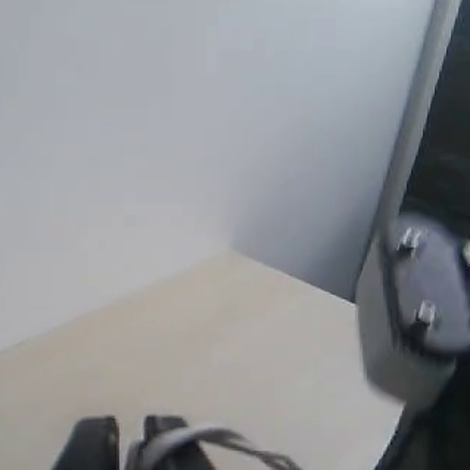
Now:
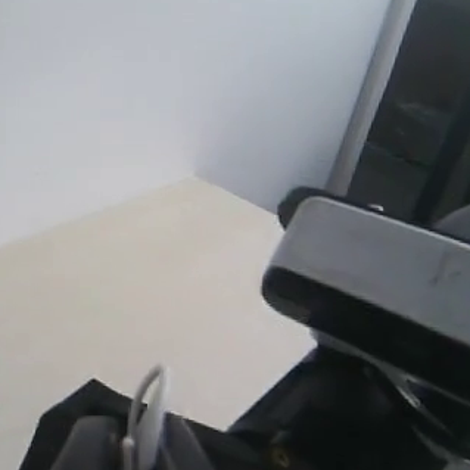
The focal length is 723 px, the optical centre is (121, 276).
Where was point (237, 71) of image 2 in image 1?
[266, 145]
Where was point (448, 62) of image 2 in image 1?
out of view
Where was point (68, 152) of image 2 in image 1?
[104, 237]
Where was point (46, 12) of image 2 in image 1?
[76, 112]
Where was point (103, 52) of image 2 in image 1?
[133, 141]
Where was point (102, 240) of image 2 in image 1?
[141, 319]
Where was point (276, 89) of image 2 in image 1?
[306, 158]
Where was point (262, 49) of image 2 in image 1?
[289, 123]
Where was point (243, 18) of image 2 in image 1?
[268, 96]
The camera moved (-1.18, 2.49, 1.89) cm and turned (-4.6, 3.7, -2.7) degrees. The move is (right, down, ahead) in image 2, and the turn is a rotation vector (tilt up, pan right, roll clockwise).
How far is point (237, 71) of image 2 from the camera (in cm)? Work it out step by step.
Match in image 1: (266, 145)
Lens distortion: small
With the camera's turn undone = (266, 145) rotated by (4.6, -3.7, 2.7) degrees = (227, 92)
Disparity in y = 92 - 71 = 21 px
Pixels from centre = 92 - 276 = -184 px
Depth = (focal length * move down - pixels from centre * move ahead) / disparity = (723 * 2.49 - (-184) * 1.89) / 21 = (1800.27 - (-347.76)) / 21 = 2148.03 / 21 = 102.3 cm
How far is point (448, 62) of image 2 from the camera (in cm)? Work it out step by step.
Match in image 1: out of view, so can't triangulate
Estimated depth ≈ 219.1 cm
